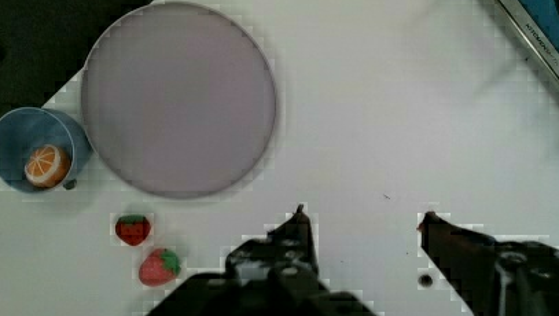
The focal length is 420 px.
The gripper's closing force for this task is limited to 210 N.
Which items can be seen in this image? A round plate, a small blue cup holding an orange citrus-like item, two strawberry-like objects and black gripper parts are visible.
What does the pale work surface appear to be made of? A smooth, painted or laminated material.
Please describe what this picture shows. The picture shows a pale work surface viewed from above a black gripper, with tableware and small fruit-like objects towards the left.
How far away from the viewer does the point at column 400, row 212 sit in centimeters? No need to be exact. 56 centimeters
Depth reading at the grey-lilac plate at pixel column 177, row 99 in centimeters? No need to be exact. 56 centimeters
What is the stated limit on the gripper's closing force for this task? 210 N.
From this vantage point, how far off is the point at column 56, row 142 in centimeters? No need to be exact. 56 centimeters
